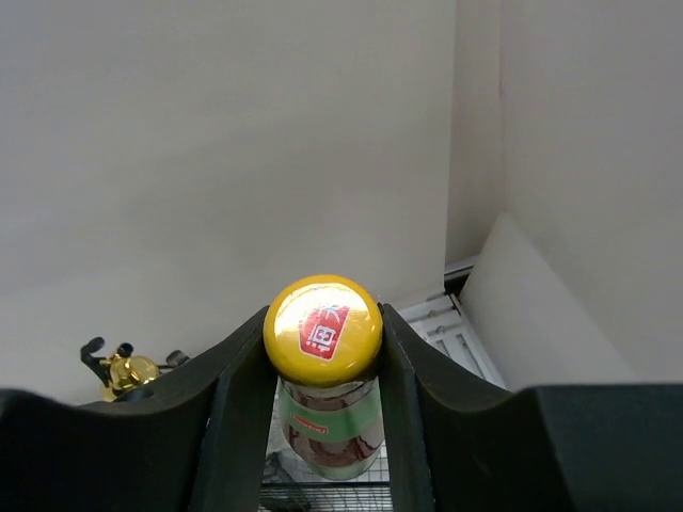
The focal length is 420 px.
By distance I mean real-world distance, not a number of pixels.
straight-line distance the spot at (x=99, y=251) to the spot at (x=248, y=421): 420 mm.
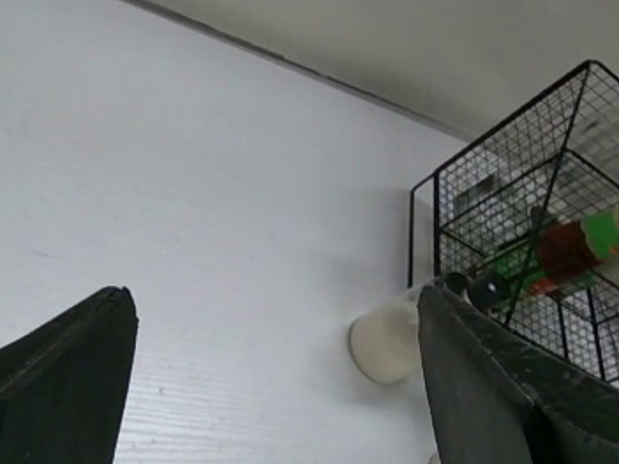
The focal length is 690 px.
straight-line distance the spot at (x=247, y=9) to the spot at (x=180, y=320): 346 mm.
